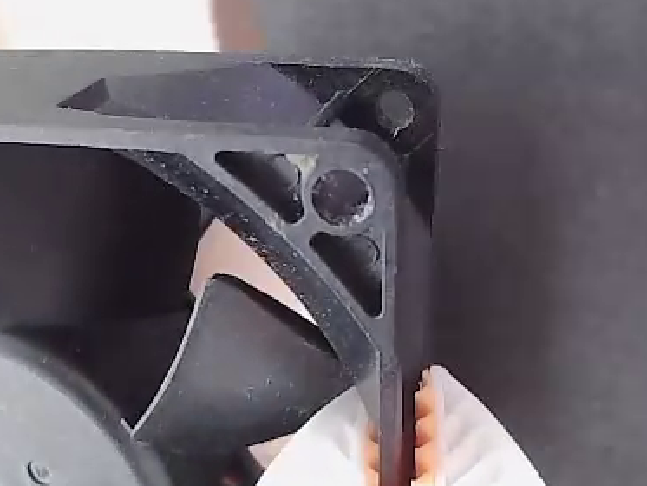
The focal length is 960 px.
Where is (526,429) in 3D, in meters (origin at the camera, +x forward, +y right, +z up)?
(0.392, 0.085, -0.079)

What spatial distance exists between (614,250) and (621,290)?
1.7 cm

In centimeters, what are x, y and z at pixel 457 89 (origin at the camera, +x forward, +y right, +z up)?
(41.4, 5.8, 6.7)

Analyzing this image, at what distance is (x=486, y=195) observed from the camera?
0.405m

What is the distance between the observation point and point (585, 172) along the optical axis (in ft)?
1.264

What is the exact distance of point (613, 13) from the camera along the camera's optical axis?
381 millimetres

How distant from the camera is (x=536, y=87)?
1.301ft

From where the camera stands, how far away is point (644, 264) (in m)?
0.371

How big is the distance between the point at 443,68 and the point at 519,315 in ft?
0.373

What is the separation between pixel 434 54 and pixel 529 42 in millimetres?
45

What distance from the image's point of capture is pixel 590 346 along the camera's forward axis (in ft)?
1.248

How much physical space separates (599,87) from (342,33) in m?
0.126

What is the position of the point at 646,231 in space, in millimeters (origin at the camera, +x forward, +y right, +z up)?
(372, 130, 5)

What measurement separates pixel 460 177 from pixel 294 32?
113 mm

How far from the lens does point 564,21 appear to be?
39.2 centimetres

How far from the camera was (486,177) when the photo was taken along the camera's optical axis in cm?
40.5

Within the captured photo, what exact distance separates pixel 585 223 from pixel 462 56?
92mm

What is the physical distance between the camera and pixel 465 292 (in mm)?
408
